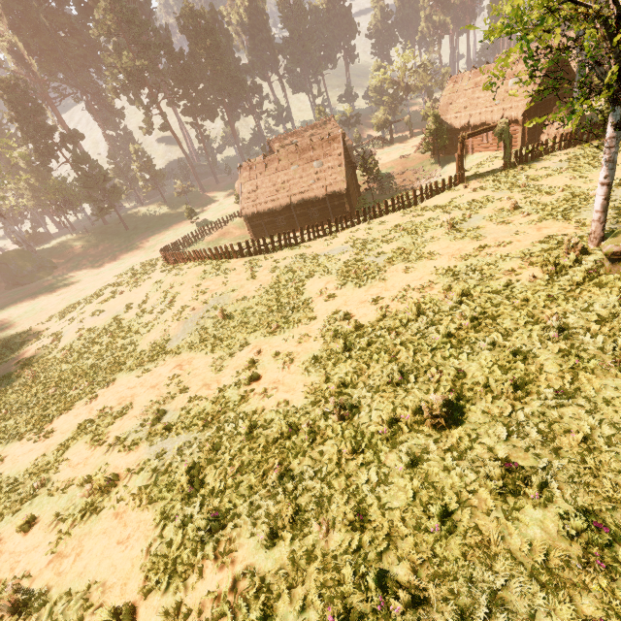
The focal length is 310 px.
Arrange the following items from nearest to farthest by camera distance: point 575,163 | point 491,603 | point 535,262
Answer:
point 491,603 → point 535,262 → point 575,163

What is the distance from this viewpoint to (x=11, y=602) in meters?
7.41

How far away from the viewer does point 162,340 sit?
18.4 meters

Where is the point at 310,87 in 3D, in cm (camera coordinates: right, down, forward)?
(12, -5724, 7981)

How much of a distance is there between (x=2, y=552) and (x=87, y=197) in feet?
195

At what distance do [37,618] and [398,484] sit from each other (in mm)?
8728

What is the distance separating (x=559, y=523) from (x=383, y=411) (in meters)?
4.21

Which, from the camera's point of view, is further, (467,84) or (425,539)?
(467,84)

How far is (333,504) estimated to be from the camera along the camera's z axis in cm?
648

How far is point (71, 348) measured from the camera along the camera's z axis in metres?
21.4

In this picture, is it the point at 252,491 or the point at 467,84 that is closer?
the point at 252,491

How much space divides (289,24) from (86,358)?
89.3 m

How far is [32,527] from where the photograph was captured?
949 cm

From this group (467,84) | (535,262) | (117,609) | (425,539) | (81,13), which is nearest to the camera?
(425,539)

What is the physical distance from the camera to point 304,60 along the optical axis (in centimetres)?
7488

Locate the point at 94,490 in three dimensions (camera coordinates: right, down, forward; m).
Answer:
(-6.84, 5.70, 9.84)

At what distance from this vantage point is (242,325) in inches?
691

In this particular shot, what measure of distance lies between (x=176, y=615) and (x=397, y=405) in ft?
21.0

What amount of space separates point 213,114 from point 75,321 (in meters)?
56.4

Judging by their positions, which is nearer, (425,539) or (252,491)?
(425,539)

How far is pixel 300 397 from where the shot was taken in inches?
422

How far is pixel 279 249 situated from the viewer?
24.8m

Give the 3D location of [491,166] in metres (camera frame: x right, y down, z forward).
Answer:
(16.11, -12.83, 27.64)
